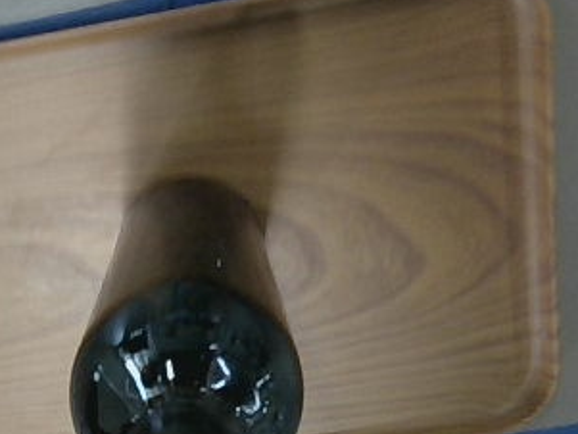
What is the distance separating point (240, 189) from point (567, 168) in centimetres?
15.0

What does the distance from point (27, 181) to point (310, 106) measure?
0.435ft

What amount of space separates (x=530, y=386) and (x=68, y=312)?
231 millimetres

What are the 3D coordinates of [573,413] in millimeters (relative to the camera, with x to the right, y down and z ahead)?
(144, 101, 464)

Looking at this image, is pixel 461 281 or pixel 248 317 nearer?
pixel 248 317

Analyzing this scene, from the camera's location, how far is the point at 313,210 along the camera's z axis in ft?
1.37

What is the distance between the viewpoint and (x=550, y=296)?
439mm

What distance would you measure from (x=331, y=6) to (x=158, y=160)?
0.10 m

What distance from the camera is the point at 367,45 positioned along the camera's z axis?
39.9 cm

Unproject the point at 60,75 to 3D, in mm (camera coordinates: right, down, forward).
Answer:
(-101, -62, 390)

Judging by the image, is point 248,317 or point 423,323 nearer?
point 248,317

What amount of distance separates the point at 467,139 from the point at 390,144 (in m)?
0.03

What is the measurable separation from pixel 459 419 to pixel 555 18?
197 mm

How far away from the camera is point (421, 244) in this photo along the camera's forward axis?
428mm

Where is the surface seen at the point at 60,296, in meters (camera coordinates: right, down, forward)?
(-0.110, 0.038, 0.419)

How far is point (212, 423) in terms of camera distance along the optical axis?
22.6 cm

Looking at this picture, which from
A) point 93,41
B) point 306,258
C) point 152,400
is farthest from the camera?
point 306,258

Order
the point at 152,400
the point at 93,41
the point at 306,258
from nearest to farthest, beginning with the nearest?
the point at 152,400, the point at 93,41, the point at 306,258

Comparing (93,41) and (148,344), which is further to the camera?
(93,41)

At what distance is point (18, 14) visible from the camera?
1.253 ft

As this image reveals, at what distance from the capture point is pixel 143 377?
23.9 centimetres

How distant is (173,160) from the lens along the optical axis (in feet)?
1.33

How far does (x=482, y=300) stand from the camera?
439 millimetres
